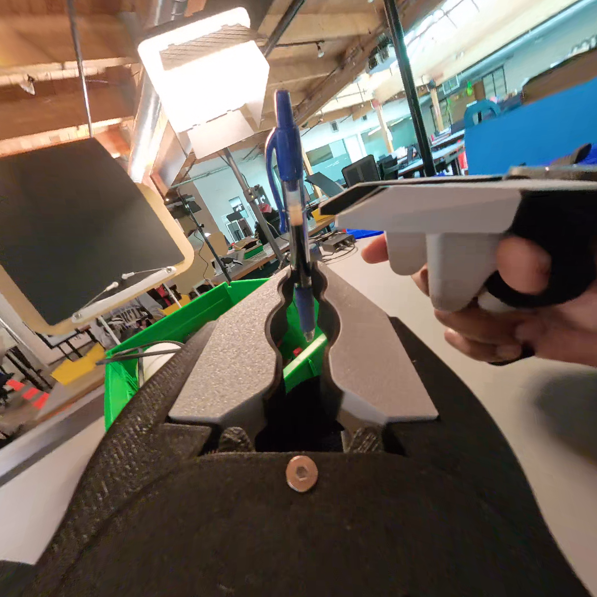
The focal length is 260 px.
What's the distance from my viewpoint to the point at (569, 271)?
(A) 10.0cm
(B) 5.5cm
A
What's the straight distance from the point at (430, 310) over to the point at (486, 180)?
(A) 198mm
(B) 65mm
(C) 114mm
A
